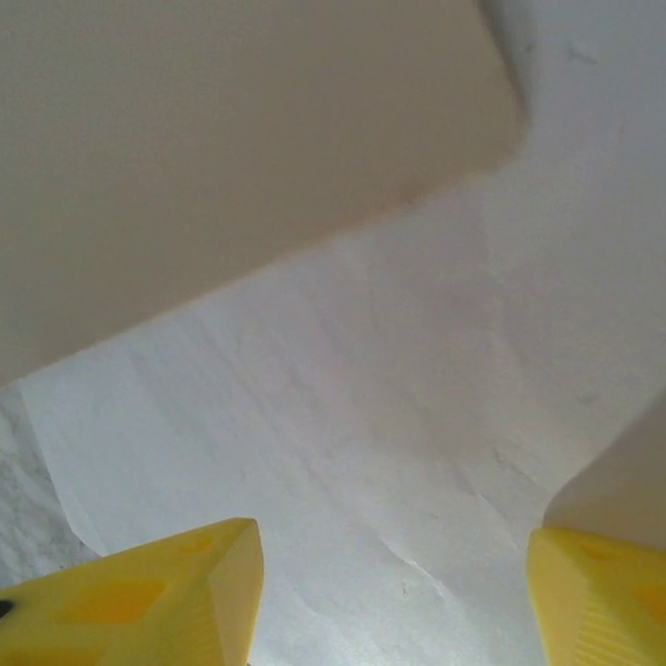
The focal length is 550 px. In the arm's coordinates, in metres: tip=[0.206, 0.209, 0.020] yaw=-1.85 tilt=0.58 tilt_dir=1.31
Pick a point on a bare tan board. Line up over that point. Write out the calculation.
Bare tan board: pixel (149, 149)
Where the gripper would land: (432, 510)
Gap right in the picture ≈ -0.062 m
Gap up in the picture ≈ 0.060 m
Picture right, in the arm's axes = (cos(yaw), sin(yaw)) = (cos(-1.85), sin(-1.85)) = (-0.276, -0.961)
Picture up, in the arm's axes = (-sin(yaw), cos(yaw)) = (0.961, -0.276)
Move = gap right * picture right + gap up * picture up = -0.062 * (-0.276, -0.961) + 0.060 * (0.961, -0.276) = (0.075, 0.043) m
New position = tip + move = (0.206, 0.209) + (0.075, 0.043) = (0.281, 0.252) m
Distance to move = sqrt(0.075^2 + 0.043^2) = 0.086 m
Lined up before moving (within 0.02 m)? 0.086 >= 0.02, so no
